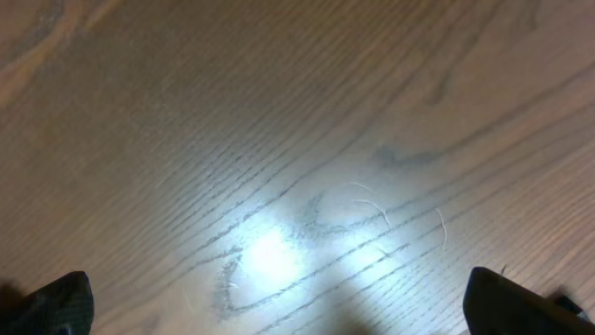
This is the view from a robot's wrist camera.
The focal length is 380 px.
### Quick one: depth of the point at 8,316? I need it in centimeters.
6.6 cm

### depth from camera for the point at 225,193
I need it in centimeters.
26.8 cm

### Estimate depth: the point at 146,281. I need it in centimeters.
28.3 cm

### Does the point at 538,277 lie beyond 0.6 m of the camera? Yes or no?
no

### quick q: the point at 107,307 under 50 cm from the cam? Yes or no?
yes

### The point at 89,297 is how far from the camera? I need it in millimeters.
92 mm

